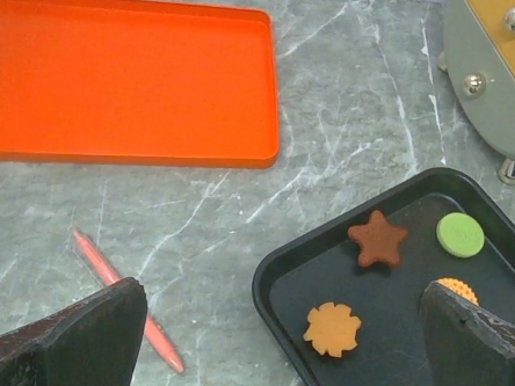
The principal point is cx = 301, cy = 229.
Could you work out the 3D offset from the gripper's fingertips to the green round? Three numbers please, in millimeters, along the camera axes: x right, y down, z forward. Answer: (149, -18, 309)
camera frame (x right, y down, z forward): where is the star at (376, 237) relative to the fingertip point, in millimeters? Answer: (70, -11, 279)
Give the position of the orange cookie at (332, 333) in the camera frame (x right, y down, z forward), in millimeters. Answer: (24, 80, 387)
